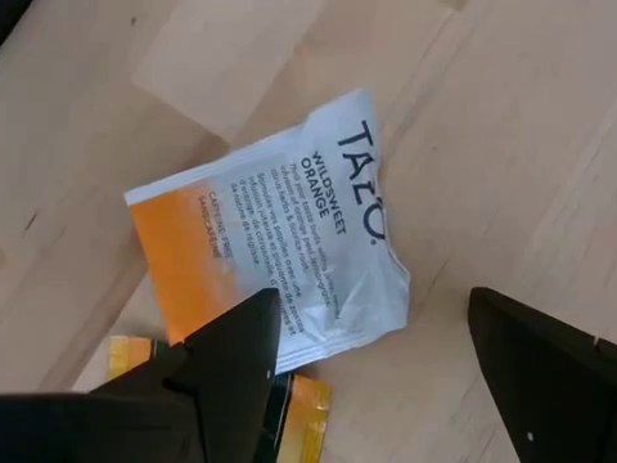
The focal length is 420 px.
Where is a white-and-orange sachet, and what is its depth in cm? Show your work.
Pixel: (275, 252)
Opposite edges: (153, 284), (383, 211)
Apparent size = √((383 − 153)² + (284 − 211)²) = 241 px
True size ≈ 7.3 cm
Distance from the camera = focal length × true size / apparent size = 420 × 7.3 / 241 = 12.7 cm
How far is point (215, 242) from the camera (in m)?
0.124
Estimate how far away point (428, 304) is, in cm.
11.8
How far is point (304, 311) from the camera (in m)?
0.117
